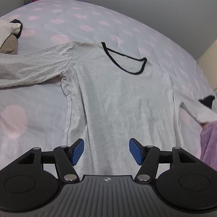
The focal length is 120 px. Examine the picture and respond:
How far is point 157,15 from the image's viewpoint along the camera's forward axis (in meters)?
0.881

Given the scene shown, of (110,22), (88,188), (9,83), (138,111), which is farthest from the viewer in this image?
(110,22)

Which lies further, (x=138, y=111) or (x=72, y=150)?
(x=138, y=111)

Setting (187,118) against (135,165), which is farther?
(187,118)

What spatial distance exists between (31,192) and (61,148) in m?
0.054

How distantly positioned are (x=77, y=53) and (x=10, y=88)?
0.678 feet

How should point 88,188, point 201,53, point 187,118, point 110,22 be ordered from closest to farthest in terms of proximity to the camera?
point 88,188 < point 187,118 < point 110,22 < point 201,53

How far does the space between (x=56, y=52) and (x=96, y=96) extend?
183mm

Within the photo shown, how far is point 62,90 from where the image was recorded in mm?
248

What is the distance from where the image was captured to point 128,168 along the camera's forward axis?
0.719 feet

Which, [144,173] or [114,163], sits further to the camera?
[114,163]

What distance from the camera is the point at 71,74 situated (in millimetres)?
267

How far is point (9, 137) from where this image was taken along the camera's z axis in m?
0.158

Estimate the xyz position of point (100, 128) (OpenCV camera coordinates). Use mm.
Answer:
(-15, 41, 239)

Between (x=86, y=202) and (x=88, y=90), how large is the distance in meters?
0.246

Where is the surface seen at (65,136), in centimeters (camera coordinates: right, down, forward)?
(-7.6, 4.9, 20.3)

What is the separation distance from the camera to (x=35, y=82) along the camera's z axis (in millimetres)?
227

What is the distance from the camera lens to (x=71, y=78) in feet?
0.866

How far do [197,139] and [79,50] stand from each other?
51.7cm

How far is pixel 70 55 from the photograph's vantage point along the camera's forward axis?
0.305 m

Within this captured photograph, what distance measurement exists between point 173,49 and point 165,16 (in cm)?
45.5

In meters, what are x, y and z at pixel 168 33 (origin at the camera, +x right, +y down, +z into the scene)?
(0.649, -0.819, 1.010)

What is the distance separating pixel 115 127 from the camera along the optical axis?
10.01 inches
